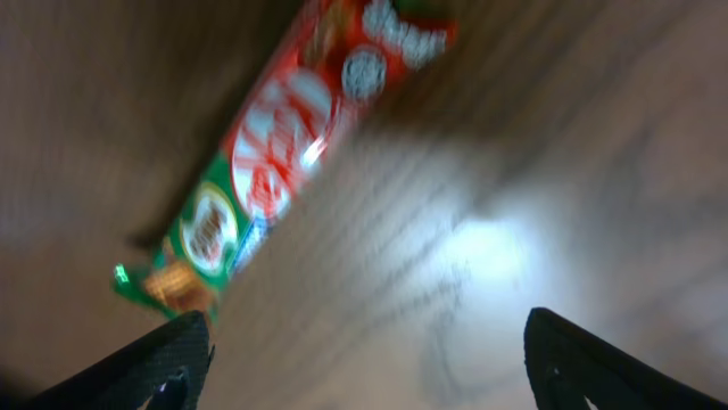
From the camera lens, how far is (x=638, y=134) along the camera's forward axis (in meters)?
0.099

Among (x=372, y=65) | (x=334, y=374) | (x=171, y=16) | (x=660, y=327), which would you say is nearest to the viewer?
(x=372, y=65)

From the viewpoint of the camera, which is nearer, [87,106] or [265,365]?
[87,106]

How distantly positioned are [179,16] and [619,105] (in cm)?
12.1

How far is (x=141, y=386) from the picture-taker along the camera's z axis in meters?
0.071

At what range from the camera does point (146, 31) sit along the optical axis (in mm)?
104

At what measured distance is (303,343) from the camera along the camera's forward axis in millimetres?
152

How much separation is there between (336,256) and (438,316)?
0.044 meters

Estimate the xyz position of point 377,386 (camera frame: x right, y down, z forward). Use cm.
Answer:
(0.7, 7.8, 15.7)

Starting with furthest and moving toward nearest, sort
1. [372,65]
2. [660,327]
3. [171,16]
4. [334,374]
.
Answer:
[334,374], [660,327], [171,16], [372,65]

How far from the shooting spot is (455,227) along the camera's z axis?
0.119 m

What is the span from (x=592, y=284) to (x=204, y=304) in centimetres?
12.8

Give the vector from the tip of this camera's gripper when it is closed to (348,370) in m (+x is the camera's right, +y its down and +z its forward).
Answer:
(-0.005, 0.036, 0.060)

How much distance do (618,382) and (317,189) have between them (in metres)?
0.088

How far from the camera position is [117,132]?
4.73 inches

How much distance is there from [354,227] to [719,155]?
0.341 ft

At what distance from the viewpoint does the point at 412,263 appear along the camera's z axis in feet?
0.416

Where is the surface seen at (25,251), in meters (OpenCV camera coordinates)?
(-0.138, 0.020, 0.150)

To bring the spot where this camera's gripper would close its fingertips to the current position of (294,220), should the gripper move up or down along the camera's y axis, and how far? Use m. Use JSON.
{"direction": "up", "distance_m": 0.029}

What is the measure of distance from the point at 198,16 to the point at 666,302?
0.169 meters

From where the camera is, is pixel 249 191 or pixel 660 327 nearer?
pixel 249 191

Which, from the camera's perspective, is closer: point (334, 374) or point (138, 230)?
point (138, 230)

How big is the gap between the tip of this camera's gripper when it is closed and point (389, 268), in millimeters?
38

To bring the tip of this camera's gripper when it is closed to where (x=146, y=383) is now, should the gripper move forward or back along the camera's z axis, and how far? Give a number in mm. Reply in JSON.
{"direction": "back", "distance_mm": 22}

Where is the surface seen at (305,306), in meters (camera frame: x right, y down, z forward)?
(-0.021, 0.040, 0.142)

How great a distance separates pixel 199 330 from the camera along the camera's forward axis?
0.094 metres

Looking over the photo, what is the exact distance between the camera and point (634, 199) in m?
0.107
